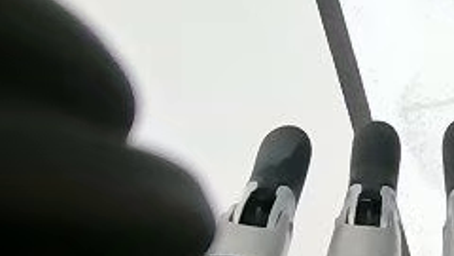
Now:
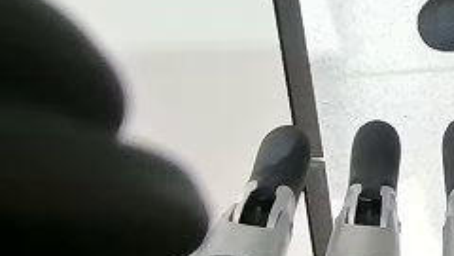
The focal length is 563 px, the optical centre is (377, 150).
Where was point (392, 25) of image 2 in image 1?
[447, 51]
